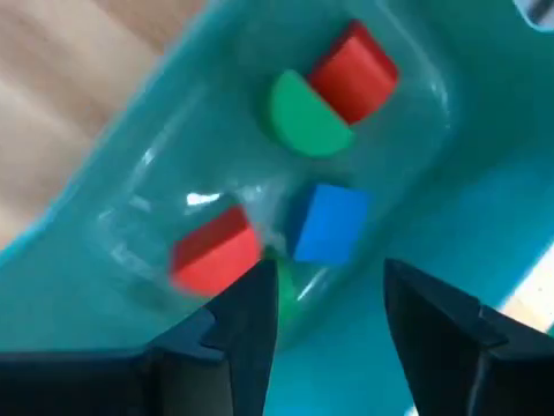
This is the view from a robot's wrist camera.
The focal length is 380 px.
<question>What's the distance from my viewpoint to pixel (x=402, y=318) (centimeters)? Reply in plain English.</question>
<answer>The range from the camera to pixel (x=402, y=318) is 8.9 centimeters.</answer>
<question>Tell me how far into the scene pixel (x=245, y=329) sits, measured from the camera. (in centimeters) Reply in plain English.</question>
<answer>Pixel (x=245, y=329) lies at roughly 6.8 centimeters from the camera.</answer>
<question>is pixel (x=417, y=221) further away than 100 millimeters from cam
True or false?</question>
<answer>True</answer>
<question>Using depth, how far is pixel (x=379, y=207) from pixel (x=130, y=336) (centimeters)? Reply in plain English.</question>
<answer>Between pixel (x=379, y=207) and pixel (x=130, y=336), the distance is 14.4 centimeters.</answer>
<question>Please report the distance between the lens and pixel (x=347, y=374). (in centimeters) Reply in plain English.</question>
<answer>The range from the camera to pixel (x=347, y=374) is 17.1 centimeters.</answer>
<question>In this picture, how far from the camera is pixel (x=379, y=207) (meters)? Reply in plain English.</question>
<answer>From the lens, pixel (x=379, y=207) is about 0.205 meters away.</answer>
